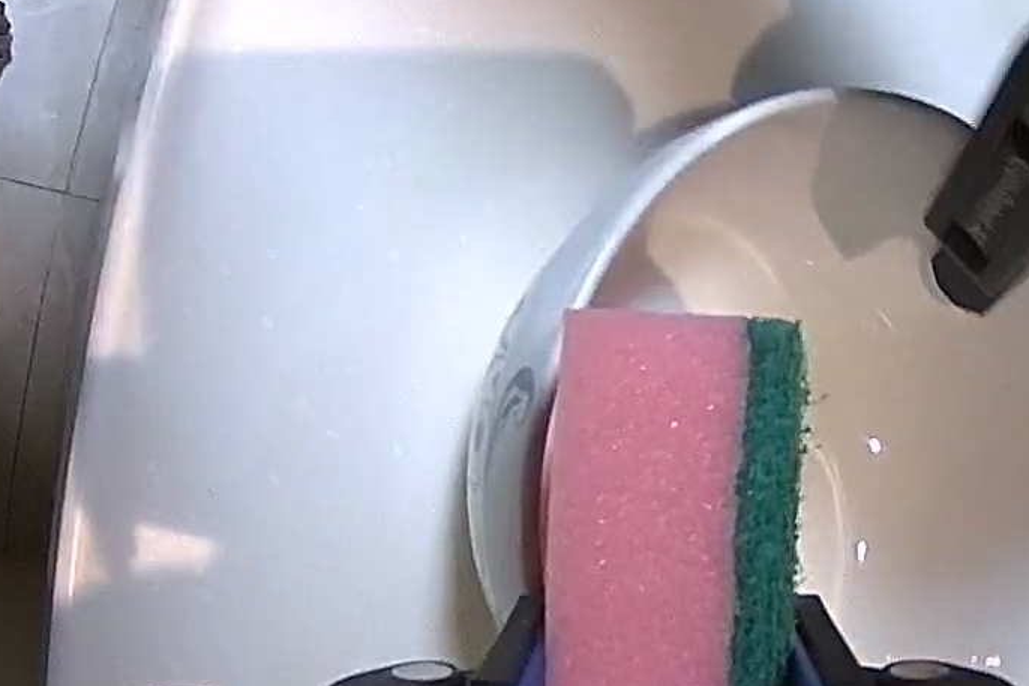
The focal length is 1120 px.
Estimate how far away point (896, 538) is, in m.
0.274
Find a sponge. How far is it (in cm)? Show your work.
Location: (671, 571)
Edges: (543, 573), (795, 586)
Size in the image = sqrt((795 - 543)**2 + (586 - 573)**2) = 252 px
Real size ~ 2.9 cm
Distance from the camera = focal length * real size / size in the image = 1120 * 2.9 / 252 = 12.9 cm
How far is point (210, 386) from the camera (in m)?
0.214
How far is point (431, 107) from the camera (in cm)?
23.9
